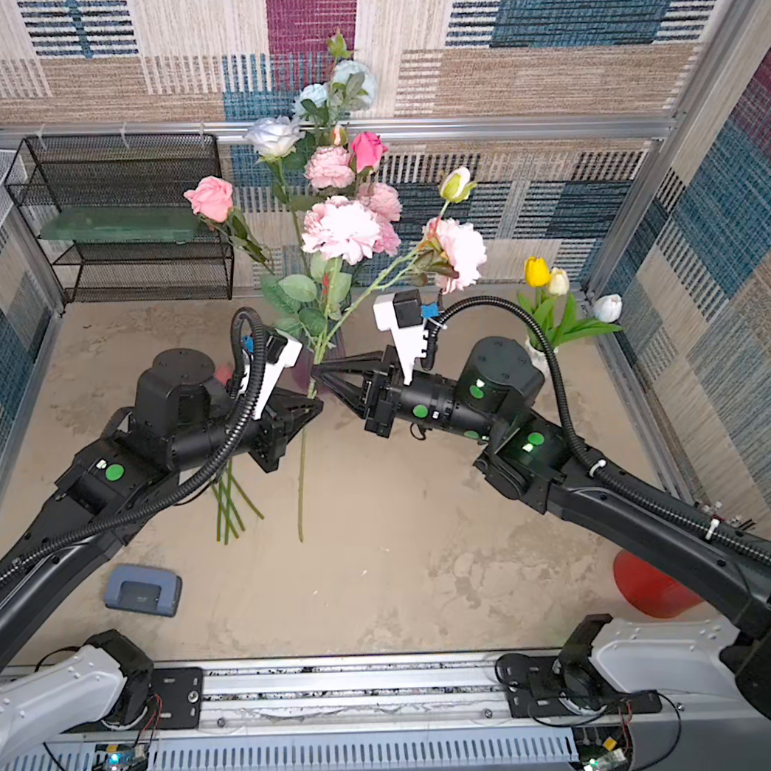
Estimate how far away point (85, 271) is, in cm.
118.4
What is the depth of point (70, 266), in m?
1.21
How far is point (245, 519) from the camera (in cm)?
90.8
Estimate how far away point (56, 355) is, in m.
1.14
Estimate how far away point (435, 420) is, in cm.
59.0
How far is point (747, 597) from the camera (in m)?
0.42
